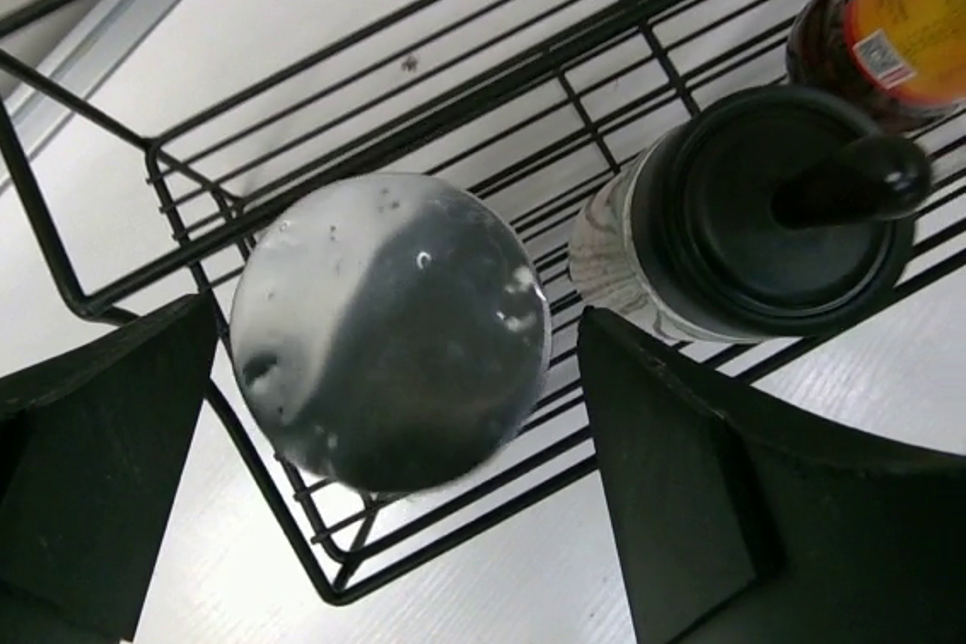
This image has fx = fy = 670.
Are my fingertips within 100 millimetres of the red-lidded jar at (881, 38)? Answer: no
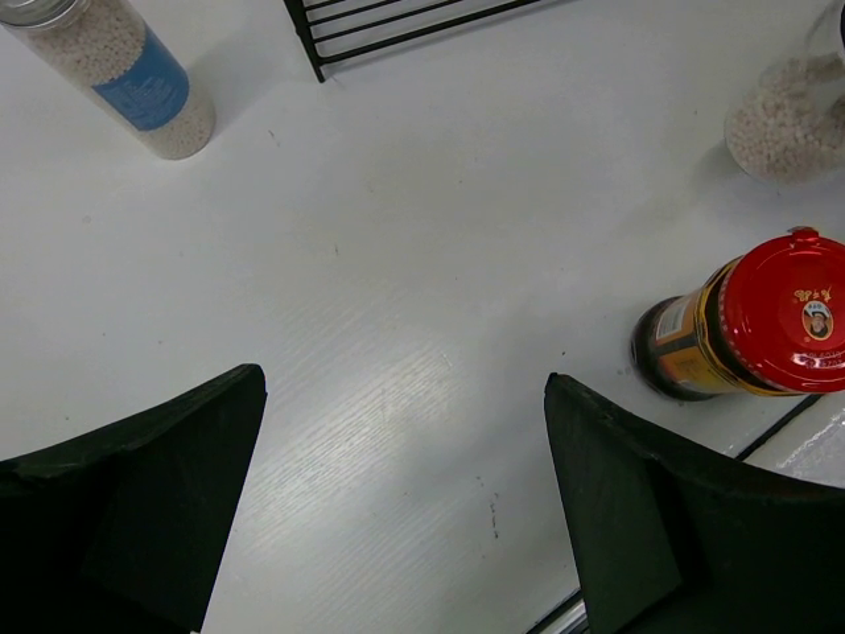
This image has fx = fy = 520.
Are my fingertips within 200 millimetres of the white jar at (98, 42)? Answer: no
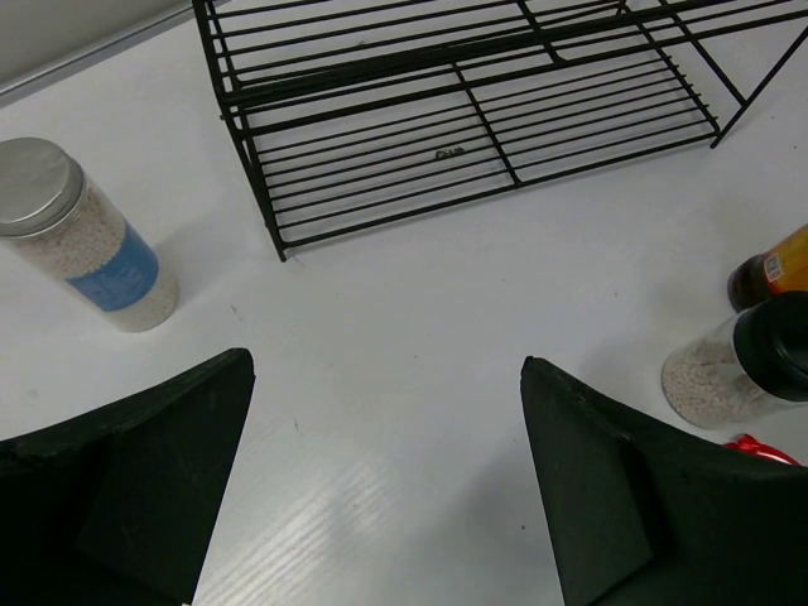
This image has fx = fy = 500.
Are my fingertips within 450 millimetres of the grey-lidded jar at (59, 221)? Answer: yes
